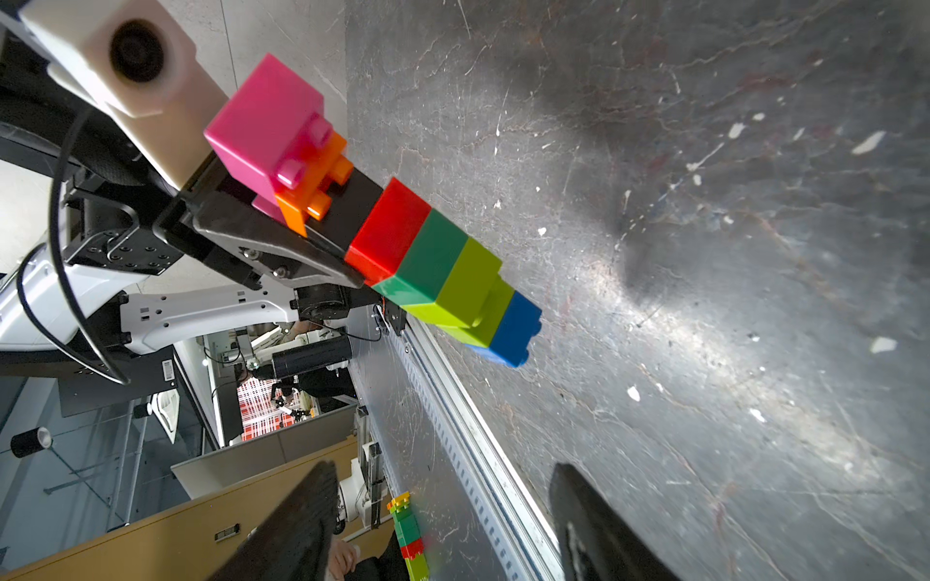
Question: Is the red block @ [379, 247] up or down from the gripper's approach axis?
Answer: up

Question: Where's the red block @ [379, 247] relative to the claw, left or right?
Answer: left

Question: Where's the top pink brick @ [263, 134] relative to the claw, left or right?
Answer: left

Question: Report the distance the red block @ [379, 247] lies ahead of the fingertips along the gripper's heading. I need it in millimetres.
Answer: 57

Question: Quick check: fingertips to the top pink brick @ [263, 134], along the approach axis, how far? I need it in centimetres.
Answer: 5.6

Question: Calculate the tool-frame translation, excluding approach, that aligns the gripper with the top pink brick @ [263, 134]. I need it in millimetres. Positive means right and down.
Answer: [-63, -83]

